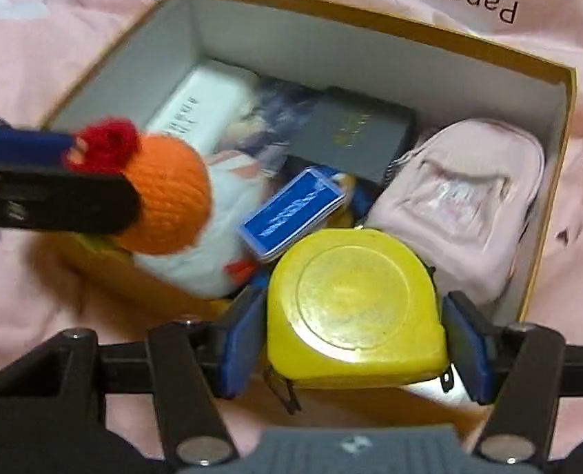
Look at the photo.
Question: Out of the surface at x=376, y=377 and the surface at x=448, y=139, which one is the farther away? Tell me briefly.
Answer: The surface at x=448, y=139, I'd say.

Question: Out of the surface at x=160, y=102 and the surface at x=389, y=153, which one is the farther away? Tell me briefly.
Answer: The surface at x=160, y=102, I'd say.

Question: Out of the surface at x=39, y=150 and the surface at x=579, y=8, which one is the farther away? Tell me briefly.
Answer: The surface at x=579, y=8, I'd say.

